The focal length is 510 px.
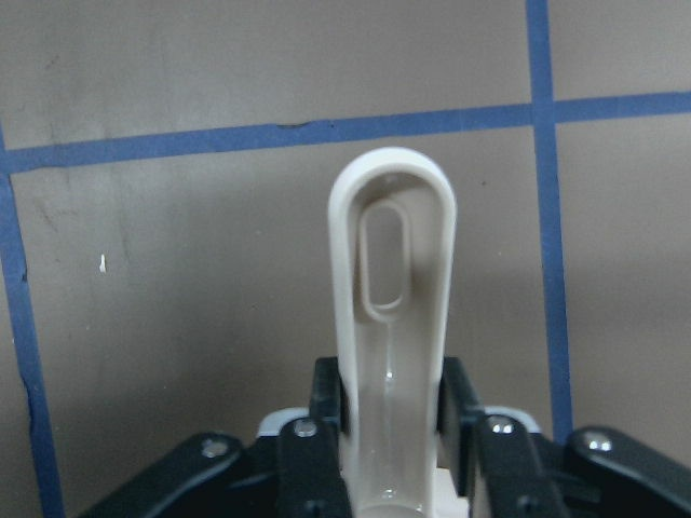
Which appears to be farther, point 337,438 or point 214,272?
point 214,272

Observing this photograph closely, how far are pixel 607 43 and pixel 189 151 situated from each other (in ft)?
0.62

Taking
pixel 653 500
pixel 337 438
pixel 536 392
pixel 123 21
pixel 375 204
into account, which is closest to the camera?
pixel 653 500

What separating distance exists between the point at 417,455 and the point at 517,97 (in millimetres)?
156

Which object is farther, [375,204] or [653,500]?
[375,204]

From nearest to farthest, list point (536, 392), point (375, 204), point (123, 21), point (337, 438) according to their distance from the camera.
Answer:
point (337, 438)
point (375, 204)
point (123, 21)
point (536, 392)

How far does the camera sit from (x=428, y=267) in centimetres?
14.1

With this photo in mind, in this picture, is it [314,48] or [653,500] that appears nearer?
[653,500]

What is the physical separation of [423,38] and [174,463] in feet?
0.63

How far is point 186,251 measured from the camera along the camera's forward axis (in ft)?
0.73

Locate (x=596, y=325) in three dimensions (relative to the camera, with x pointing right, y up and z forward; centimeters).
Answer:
(11.2, -3.1, 23.2)

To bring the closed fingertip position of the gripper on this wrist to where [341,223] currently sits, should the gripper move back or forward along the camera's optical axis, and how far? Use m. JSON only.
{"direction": "back", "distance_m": 0.031}

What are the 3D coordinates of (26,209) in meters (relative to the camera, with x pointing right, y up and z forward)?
(-0.142, 0.021, 0.218)

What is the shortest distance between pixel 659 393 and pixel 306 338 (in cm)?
16.7

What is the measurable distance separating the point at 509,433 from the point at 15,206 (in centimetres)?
21.9

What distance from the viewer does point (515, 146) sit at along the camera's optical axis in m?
0.22

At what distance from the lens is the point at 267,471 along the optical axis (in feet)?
0.34

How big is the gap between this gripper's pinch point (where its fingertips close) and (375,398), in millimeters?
9

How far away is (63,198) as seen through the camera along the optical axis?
218 mm

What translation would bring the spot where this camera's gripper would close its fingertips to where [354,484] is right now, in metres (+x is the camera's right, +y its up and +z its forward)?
(-0.011, -0.035, 0.005)

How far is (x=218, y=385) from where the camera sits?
0.23m

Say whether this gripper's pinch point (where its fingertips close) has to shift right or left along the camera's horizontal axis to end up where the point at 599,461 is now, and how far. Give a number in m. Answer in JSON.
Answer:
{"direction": "right", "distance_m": 0.036}

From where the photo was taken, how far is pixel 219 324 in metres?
0.23

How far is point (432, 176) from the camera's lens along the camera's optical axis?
133mm

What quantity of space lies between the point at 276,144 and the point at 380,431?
12.7 cm

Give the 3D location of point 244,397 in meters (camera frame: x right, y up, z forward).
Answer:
(-0.050, -0.064, 0.229)

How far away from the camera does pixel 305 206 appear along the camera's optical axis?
22.3 centimetres
